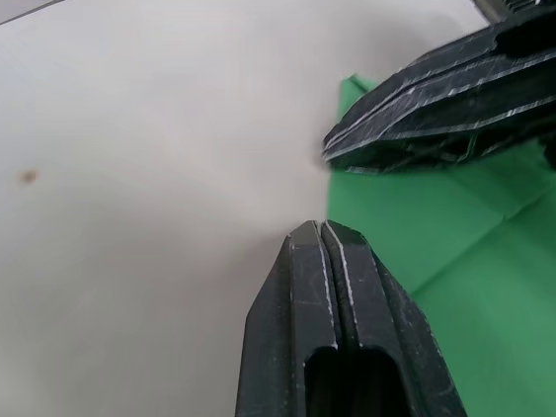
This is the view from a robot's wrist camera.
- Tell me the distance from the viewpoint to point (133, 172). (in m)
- approx. 0.109 m
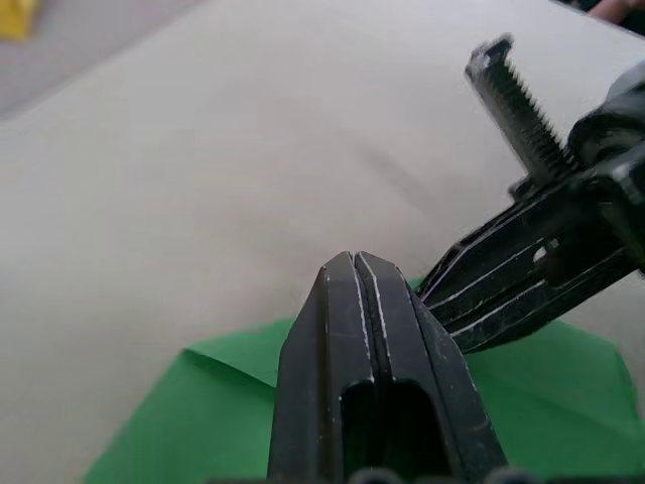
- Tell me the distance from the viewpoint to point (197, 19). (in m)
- approx. 0.244 m
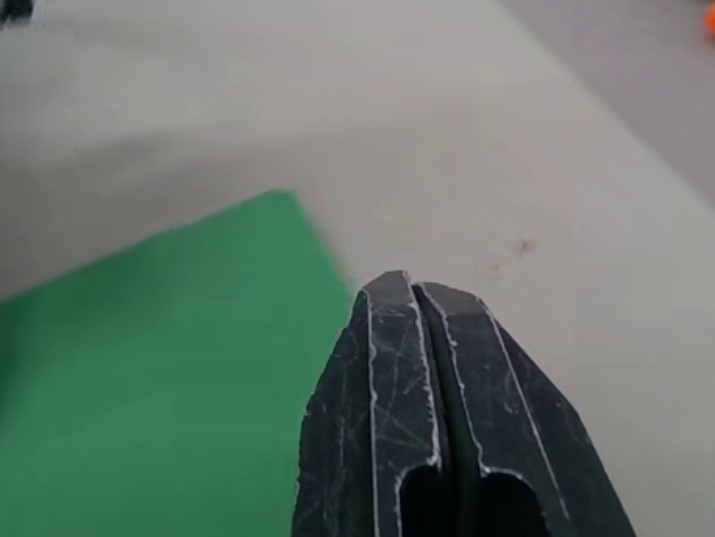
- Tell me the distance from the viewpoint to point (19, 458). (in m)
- approx. 0.119 m
